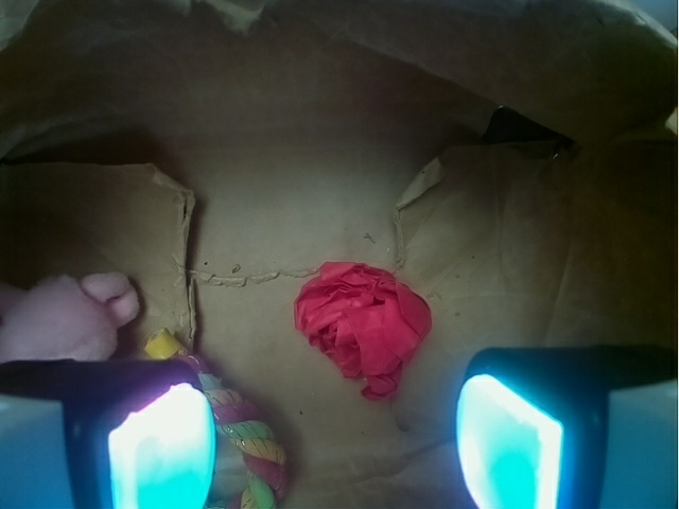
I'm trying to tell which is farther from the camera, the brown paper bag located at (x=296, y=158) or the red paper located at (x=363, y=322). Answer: the brown paper bag
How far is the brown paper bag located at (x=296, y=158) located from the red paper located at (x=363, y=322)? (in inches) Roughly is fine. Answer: approximately 3 in
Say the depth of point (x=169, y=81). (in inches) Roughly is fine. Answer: approximately 5 in
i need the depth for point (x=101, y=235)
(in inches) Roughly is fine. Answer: approximately 7 in
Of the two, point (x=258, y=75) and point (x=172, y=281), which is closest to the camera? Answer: point (x=258, y=75)
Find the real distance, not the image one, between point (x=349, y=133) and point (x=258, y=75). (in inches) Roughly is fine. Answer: approximately 2 in
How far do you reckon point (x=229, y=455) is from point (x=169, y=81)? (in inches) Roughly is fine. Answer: approximately 6 in
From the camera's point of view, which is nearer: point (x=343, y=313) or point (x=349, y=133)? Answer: point (x=343, y=313)
